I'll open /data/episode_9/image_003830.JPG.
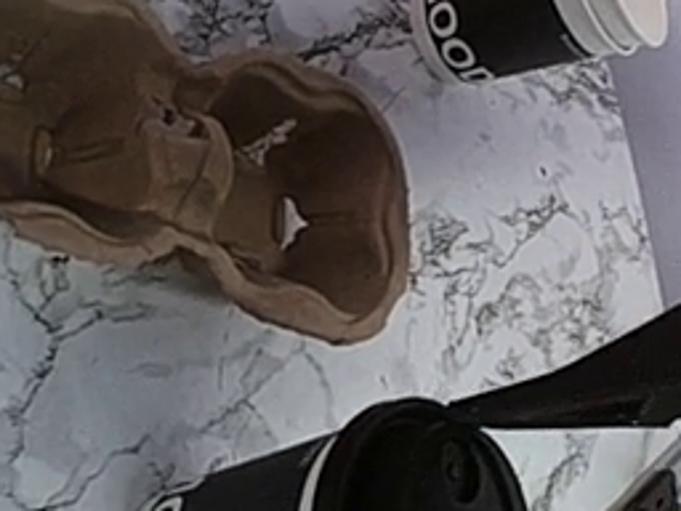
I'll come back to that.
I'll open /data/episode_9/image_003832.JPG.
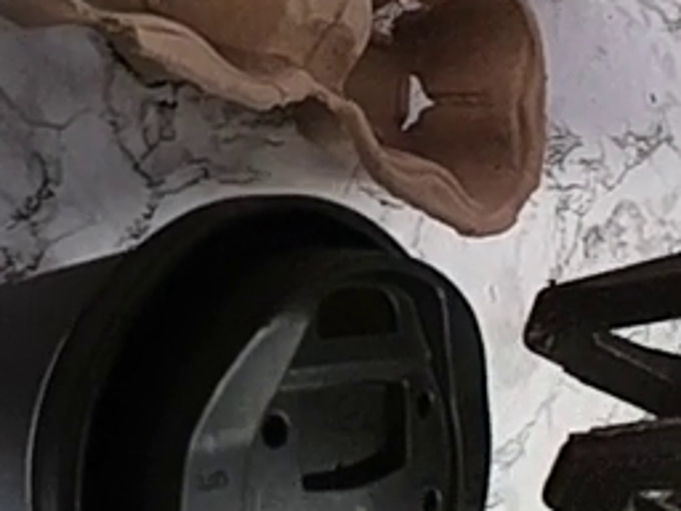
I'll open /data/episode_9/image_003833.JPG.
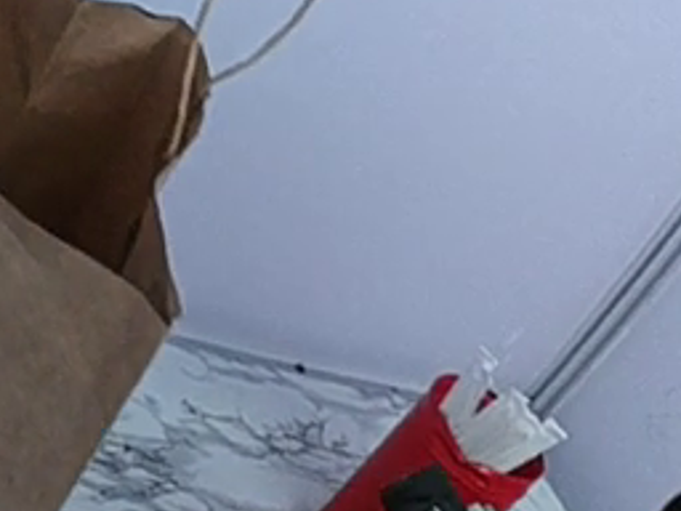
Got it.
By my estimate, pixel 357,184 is seventy-eight centimetres from the camera.
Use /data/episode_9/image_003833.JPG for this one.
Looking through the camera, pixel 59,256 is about nineteen centimetres away.
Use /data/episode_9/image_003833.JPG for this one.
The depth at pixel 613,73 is eighty-three centimetres.
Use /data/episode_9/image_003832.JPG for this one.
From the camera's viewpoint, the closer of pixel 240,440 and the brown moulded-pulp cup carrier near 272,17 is pixel 240,440.
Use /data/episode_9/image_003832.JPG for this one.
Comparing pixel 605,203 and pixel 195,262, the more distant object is pixel 605,203.
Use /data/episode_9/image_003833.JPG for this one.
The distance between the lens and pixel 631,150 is ninety centimetres.
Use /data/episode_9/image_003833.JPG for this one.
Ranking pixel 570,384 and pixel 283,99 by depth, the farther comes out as pixel 570,384.
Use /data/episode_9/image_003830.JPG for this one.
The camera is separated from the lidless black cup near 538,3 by forty-four centimetres.
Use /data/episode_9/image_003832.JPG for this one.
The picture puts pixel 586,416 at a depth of forty-five centimetres.
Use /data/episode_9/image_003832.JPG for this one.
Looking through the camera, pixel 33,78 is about twenty-three centimetres away.
